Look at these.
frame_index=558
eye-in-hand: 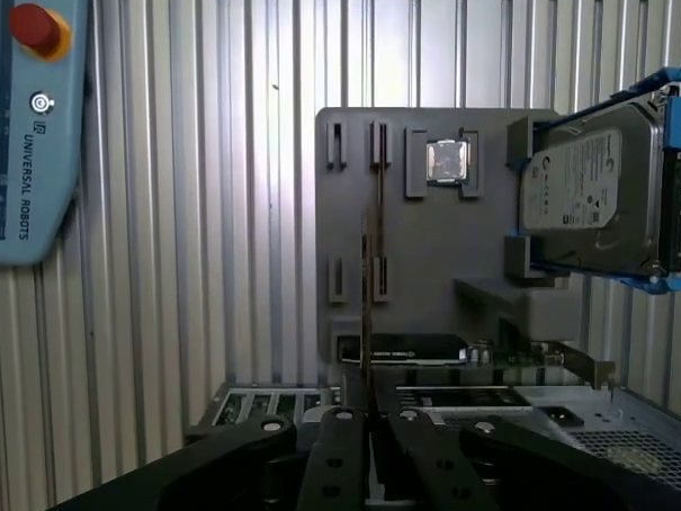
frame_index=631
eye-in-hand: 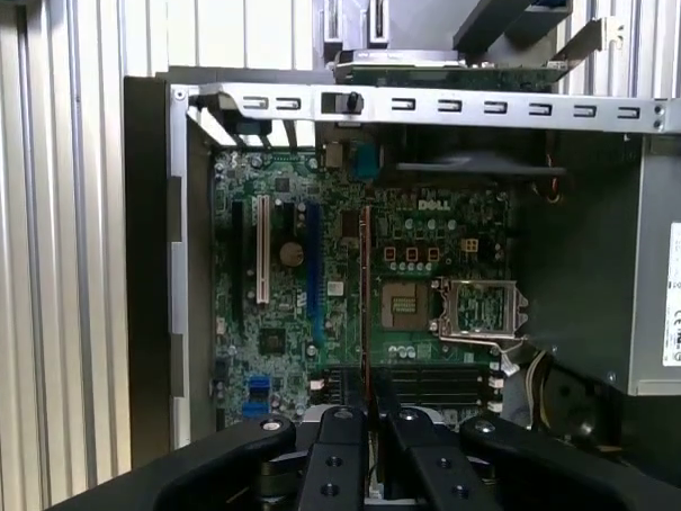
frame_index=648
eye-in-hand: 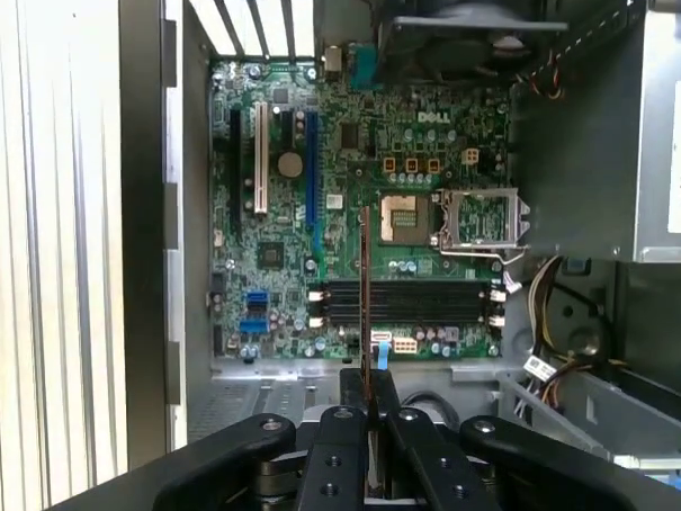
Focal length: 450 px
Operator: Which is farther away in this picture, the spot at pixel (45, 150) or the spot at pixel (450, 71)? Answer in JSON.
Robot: {"answer": "spot at pixel (45, 150)"}
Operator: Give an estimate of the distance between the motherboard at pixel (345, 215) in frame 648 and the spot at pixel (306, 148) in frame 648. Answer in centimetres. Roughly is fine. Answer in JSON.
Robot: {"answer_cm": 6}
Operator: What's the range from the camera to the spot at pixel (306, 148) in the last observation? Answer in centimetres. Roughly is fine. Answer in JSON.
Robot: {"answer_cm": 36}
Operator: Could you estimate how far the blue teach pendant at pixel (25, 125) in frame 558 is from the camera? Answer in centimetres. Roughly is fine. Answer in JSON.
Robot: {"answer_cm": 33}
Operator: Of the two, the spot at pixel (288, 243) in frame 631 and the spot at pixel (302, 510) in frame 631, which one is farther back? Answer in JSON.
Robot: {"answer": "spot at pixel (288, 243) in frame 631"}
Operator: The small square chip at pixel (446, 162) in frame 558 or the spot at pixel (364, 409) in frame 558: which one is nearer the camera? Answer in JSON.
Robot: {"answer": "spot at pixel (364, 409) in frame 558"}
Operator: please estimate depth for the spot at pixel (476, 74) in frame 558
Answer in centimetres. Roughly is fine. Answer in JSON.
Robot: {"answer_cm": 38}
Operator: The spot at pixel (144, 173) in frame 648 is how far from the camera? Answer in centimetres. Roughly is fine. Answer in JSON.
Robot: {"answer_cm": 21}
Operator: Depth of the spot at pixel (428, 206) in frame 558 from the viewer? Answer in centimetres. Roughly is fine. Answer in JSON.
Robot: {"answer_cm": 37}
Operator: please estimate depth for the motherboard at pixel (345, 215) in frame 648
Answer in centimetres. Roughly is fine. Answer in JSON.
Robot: {"answer_cm": 37}
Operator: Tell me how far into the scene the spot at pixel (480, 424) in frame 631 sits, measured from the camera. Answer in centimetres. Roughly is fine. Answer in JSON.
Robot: {"answer_cm": 11}
